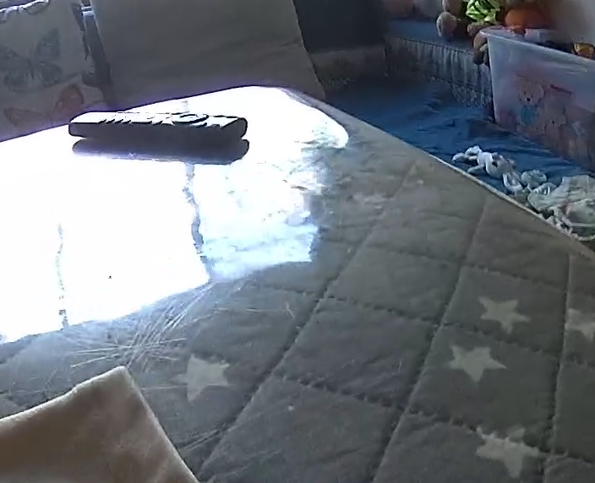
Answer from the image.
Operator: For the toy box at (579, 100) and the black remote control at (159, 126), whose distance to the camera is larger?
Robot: toy box
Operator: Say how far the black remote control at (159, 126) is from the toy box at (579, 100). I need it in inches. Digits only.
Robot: 42.7
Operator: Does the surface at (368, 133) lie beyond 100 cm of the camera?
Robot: No.
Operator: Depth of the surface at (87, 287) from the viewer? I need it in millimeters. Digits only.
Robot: 294
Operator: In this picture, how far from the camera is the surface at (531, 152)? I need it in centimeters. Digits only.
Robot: 135.6
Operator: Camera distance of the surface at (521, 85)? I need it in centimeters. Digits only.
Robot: 141.5
